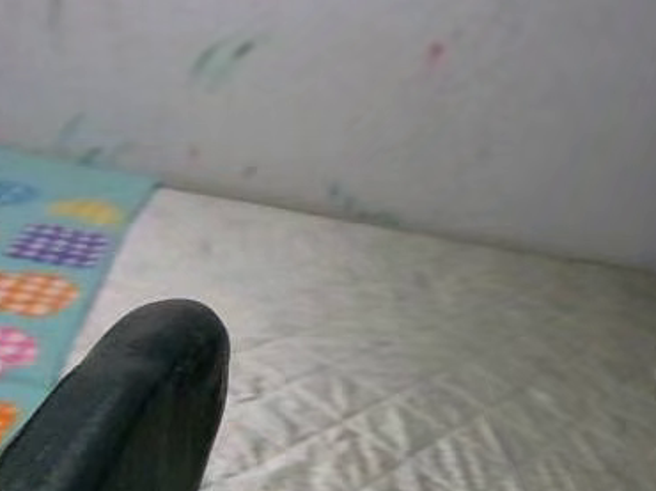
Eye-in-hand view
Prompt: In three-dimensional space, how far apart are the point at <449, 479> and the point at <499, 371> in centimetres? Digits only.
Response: 29.8

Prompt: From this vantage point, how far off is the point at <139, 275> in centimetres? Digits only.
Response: 110.0

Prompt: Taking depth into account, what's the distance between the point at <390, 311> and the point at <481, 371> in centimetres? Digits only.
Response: 19.7

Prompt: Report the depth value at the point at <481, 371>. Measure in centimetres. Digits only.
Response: 102.0

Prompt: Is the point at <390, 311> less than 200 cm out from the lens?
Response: Yes

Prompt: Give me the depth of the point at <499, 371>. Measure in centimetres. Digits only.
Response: 103.1

